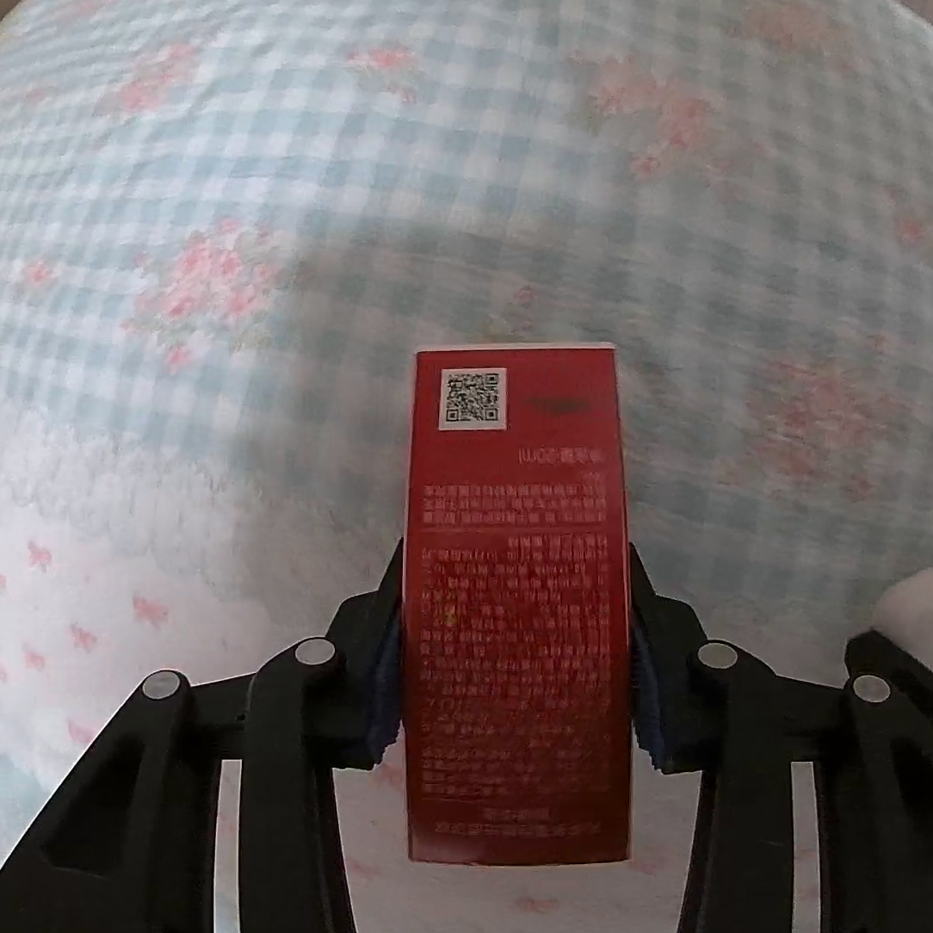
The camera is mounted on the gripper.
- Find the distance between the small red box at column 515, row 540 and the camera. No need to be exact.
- 0.09 m
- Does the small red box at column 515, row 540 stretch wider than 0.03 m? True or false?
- true
